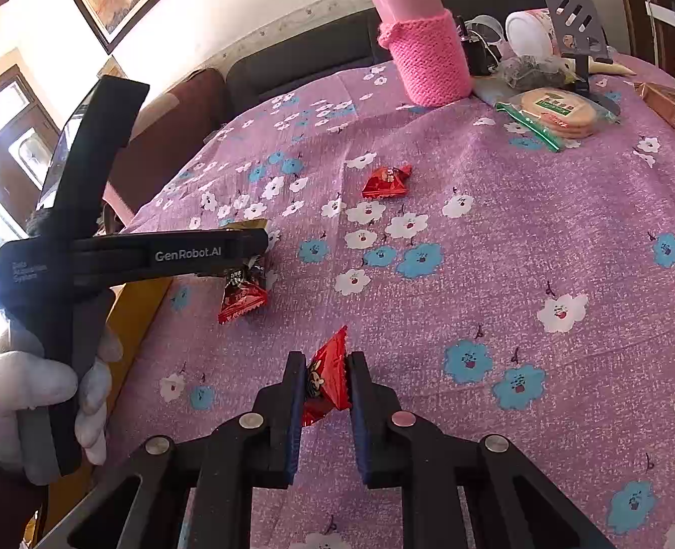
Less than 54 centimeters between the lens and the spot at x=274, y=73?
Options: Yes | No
No
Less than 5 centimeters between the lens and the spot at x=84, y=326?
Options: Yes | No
No
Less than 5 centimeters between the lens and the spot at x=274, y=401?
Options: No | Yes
No
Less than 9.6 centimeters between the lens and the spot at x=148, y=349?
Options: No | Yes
No
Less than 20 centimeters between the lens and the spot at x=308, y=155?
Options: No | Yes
No
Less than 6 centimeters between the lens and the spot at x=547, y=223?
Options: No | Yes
No
